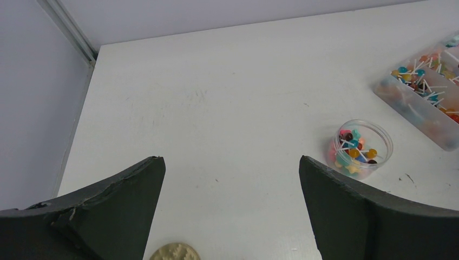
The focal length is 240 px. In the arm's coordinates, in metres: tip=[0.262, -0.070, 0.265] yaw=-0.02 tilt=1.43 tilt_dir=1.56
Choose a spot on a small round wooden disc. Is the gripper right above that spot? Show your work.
Small round wooden disc: at (182, 249)
Where the gripper would land: (243, 229)
Gap right in the picture ≈ -0.091 m
Gap up in the picture ≈ -0.028 m
Picture right, in the arm's axes = (cos(yaw), sin(yaw)) = (cos(-0.02), sin(-0.02)) = (1.000, -0.020)
Picture up, in the arm's axes = (-sin(yaw), cos(yaw)) = (0.020, 1.000)
Move = gap right × picture right + gap up × picture up = -0.091 × (1.000, -0.020) + (-0.028) × (0.020, 1.000) = (-0.092, -0.026) m
New position = tip + move = (0.262, -0.070) + (-0.092, -0.026) = (0.170, -0.096) m
Distance to move = √((-0.092)² + (-0.026)²) = 0.096 m
Lined up (within 0.02 m)? 0.096 ≥ 0.02, so no
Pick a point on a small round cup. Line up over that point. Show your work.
Small round cup: at (368, 137)
Where the gripper would land: (243, 229)
Gap right in the picture ≈ 0.214 m
Gap up in the picture ≈ 0.136 m
Picture right, in the arm's axes = (cos(yaw), sin(yaw)) = (cos(-0.02), sin(-0.02)) = (1.000, -0.020)
Picture up, in the arm's axes = (-sin(yaw), cos(yaw)) = (0.020, 1.000)
Move = gap right × picture right + gap up × picture up = 0.214 × (1.000, -0.020) + 0.136 × (0.020, 1.000) = (0.217, 0.132) m
New position = tip + move = (0.262, -0.070) + (0.217, 0.132) = (0.479, 0.062) m
Distance to move = √(0.217² + 0.132²) = 0.254 m
Already lined up (within 0.02 m)? 0.254 ≥ 0.02, so no
